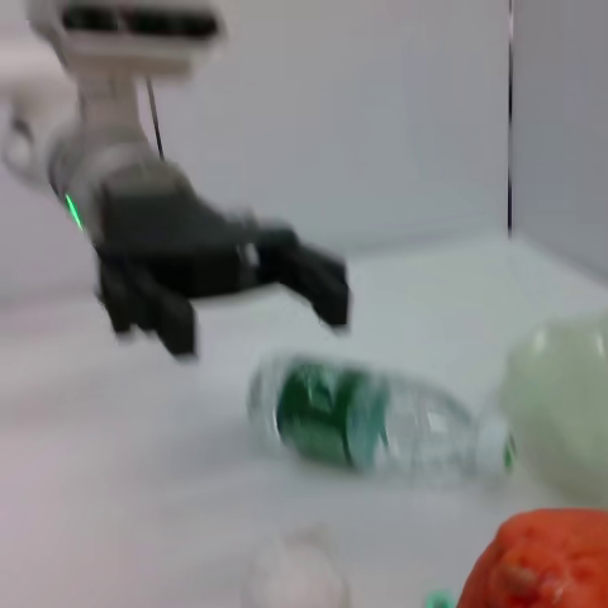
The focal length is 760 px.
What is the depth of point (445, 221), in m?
0.95
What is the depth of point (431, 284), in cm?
81.4
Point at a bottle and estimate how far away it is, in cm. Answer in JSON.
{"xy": [366, 421], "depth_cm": 46.5}
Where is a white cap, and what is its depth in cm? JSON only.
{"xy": [493, 443], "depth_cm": 44.5}
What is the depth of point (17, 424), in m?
0.57
